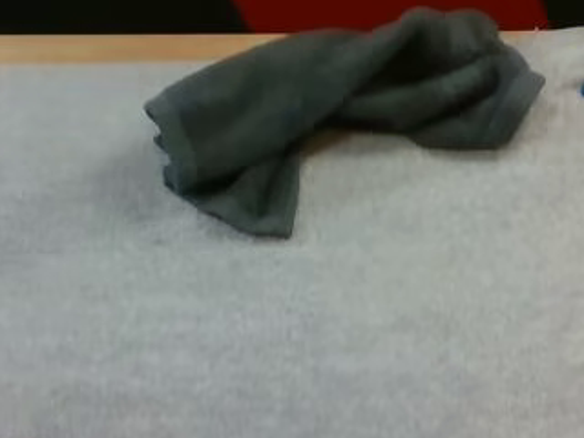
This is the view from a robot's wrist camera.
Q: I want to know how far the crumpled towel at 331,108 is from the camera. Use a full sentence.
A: The crumpled towel at 331,108 has a depth from the camera of 0.685 meters.
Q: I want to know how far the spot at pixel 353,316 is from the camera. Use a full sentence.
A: The spot at pixel 353,316 has a depth from the camera of 0.588 meters.
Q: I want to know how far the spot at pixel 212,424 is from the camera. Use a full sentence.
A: The spot at pixel 212,424 has a depth from the camera of 0.537 meters.
